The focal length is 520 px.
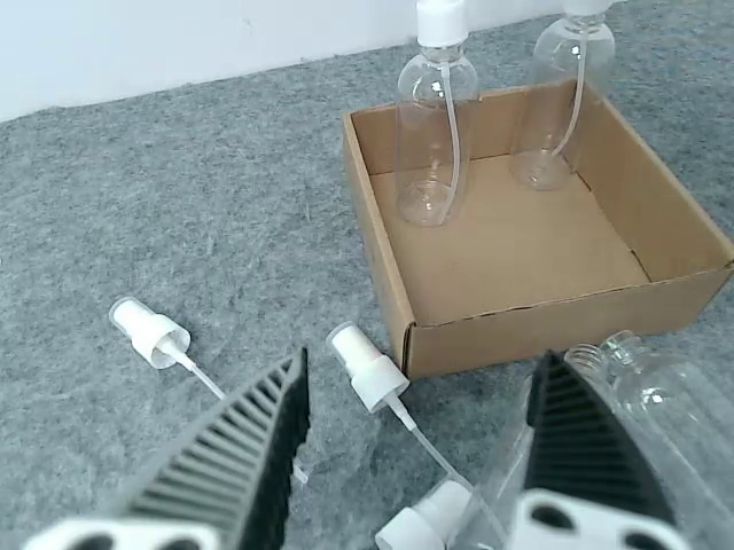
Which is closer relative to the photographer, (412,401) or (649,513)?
(649,513)

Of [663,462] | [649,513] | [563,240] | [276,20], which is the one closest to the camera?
[649,513]

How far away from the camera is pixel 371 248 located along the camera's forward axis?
292 millimetres

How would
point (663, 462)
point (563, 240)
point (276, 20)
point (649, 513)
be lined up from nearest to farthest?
point (649, 513) < point (663, 462) < point (563, 240) < point (276, 20)

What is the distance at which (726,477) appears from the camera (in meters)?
0.23

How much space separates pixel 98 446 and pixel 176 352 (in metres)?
0.06

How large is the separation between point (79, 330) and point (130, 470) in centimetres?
9.4

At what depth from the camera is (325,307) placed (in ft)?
0.97

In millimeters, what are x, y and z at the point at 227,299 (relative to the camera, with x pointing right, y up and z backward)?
(-81, -13, -302)

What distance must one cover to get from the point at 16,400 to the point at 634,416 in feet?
1.02

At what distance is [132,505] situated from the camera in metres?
0.08

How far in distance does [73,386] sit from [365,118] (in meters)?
0.23

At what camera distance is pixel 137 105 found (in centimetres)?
44.1

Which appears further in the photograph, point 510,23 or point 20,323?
point 510,23

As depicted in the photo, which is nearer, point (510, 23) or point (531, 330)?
point (531, 330)

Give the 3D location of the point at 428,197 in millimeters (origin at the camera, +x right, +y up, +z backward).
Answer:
(39, 50, -324)

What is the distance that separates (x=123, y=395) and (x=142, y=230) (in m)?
0.12

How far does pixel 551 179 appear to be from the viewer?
0.35m

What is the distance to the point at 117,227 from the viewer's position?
34.6cm

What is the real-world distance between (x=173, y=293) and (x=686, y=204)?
0.28 meters

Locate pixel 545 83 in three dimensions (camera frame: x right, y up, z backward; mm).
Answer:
(105, 115, -306)

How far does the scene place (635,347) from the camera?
272 mm

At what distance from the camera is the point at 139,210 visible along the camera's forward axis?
35.5cm
